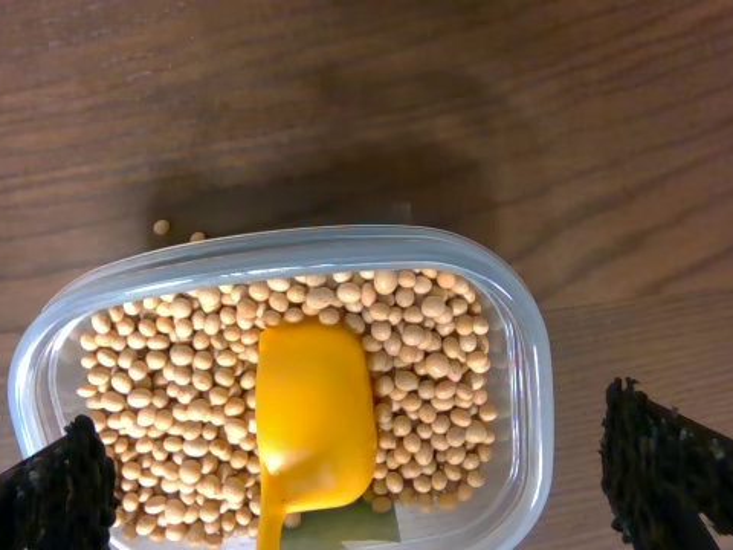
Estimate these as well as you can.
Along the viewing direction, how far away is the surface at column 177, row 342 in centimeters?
roughly 16.2 centimetres
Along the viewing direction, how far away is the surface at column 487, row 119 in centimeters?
roughly 20.2 centimetres
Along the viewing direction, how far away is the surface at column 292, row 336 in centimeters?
roughly 15.9 centimetres
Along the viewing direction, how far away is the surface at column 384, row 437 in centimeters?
roughly 17.6 centimetres
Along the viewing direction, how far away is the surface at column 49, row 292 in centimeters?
roughly 20.6 centimetres
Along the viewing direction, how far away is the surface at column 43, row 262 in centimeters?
roughly 20.2 centimetres
